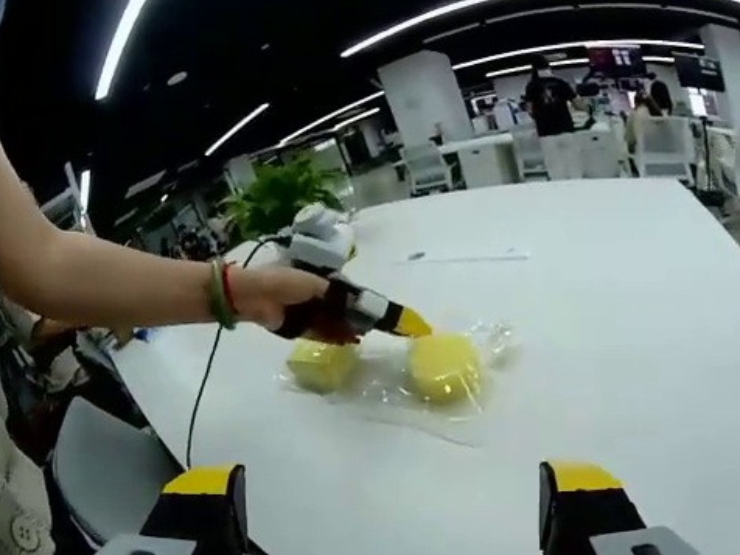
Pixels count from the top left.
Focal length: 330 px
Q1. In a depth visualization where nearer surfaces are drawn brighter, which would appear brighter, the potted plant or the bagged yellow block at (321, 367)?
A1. The bagged yellow block.

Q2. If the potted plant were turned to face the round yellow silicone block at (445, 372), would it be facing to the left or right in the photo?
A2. Right.

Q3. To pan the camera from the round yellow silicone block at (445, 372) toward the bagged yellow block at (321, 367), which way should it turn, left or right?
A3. Left.

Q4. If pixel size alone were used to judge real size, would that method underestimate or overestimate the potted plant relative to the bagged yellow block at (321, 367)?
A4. Underestimate.

